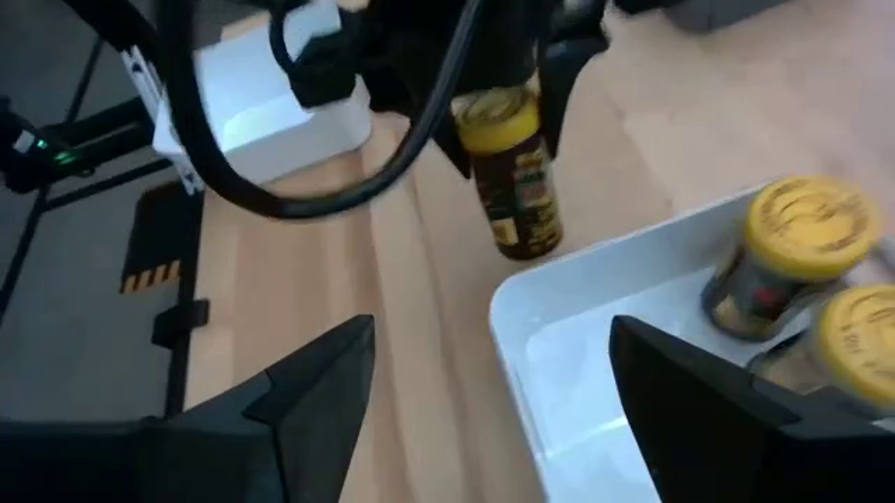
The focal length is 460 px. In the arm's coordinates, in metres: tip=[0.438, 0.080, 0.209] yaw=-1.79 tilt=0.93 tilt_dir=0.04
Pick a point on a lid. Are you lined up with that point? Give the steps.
Lid: pixel (813, 218)
Going straight down, the gripper lands at: (575, 445)
Gap right in the image ~ 0.122 m
Gap up in the image ~ 0.076 m
Image right, in the arm's axes = (cos(yaw), sin(yaw)) = (cos(-1.79), sin(-1.79)) = (-0.217, -0.976)
Image up, in the arm's axes = (-sin(yaw), cos(yaw)) = (0.976, -0.217)
Move = gap right * image right + gap up * image up = 0.122 * (-0.217, -0.976) + 0.076 * (0.976, -0.217) = (0.048, -0.136) m
Target = tip + move = (0.438, 0.080) + (0.048, -0.136) = (0.486, -0.056) m
Length of the move = sqrt(0.048**2 + (-0.136)**2) = 0.144 m
Lined up (within 0.02 m)? 0.144 >= 0.02, so no
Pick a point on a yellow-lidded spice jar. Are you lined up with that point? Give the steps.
Yellow-lidded spice jar: pixel (498, 119)
Going straight down, the gripper lands at: (575, 445)
Gap right in the image ~ -0.008 m
Gap up in the image ~ 0.140 m
Image right, in the arm's axes = (cos(yaw), sin(yaw)) = (cos(-1.79), sin(-1.79)) = (-0.217, -0.976)
Image up, in the arm's axes = (-sin(yaw), cos(yaw)) = (0.976, -0.217)
Move = gap right * image right + gap up * image up = -0.008 * (-0.217, -0.976) + 0.140 * (0.976, -0.217) = (0.138, -0.023) m
Target = tip + move = (0.438, 0.080) + (0.138, -0.023) = (0.576, 0.057) m
Length of the move = sqrt(0.138**2 + (-0.023)**2) = 0.140 m
Lined up (within 0.02 m)? 0.140 >= 0.02, so no
